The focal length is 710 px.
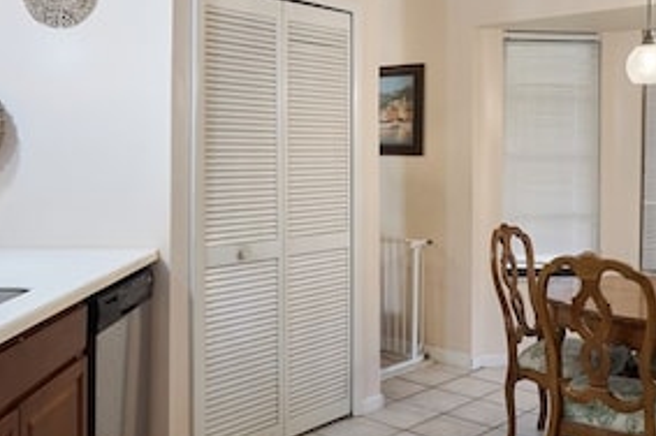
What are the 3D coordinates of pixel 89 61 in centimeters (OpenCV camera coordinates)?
(-94, -63, 291)

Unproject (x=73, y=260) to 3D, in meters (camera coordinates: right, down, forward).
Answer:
(-0.89, 0.14, 2.67)

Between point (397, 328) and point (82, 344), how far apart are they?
2.73 meters

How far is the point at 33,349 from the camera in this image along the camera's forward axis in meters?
1.98

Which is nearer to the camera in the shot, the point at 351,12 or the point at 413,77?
the point at 351,12

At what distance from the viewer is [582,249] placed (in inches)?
178

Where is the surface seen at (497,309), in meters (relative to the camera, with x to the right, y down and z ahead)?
(1.10, 0.58, 4.54)

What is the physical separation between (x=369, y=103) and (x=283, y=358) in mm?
1295

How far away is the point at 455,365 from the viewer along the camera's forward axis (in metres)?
4.55

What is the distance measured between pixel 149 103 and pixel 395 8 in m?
2.46

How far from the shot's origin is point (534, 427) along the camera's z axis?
138 inches

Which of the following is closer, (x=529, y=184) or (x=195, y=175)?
(x=195, y=175)

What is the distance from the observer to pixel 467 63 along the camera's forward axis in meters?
4.35

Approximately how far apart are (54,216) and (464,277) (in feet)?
8.11

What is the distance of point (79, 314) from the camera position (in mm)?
2304

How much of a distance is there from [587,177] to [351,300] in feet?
6.26

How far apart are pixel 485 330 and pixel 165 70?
106 inches

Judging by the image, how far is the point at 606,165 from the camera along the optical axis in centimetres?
438

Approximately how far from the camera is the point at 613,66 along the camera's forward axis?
429 centimetres

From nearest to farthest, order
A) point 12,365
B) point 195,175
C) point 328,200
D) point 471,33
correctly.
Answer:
1. point 12,365
2. point 195,175
3. point 328,200
4. point 471,33

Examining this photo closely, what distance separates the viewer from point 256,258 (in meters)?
3.18

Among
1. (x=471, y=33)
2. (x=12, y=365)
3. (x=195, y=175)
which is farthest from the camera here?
(x=471, y=33)

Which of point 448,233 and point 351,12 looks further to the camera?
point 448,233
